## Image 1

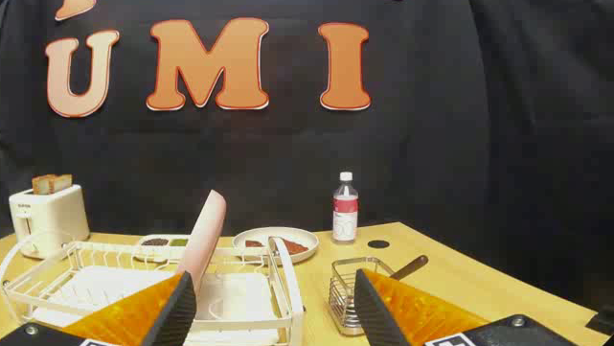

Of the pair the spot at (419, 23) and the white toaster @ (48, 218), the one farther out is the spot at (419, 23).
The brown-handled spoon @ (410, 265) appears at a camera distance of 12.7 inches.
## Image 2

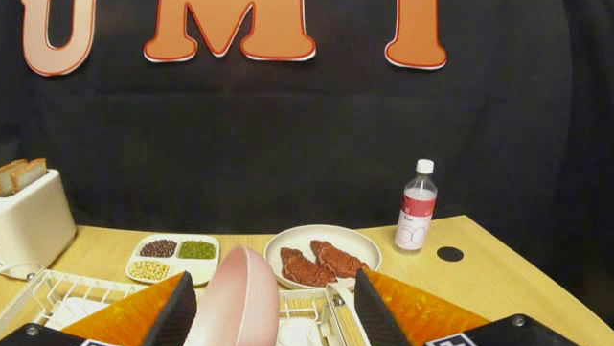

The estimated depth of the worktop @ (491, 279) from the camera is 17.4 inches.
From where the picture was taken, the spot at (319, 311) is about 14.8 inches away.
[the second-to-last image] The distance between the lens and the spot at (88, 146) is 29.4 inches.
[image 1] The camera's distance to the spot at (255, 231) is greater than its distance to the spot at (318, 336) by 15.7 inches.
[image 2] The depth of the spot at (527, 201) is 29.2 inches.
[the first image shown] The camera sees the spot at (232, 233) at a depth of 33.9 inches.
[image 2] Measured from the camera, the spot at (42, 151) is 22.2 inches away.
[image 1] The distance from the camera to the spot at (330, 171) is 35.1 inches.
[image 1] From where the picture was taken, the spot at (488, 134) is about 36.5 inches away.
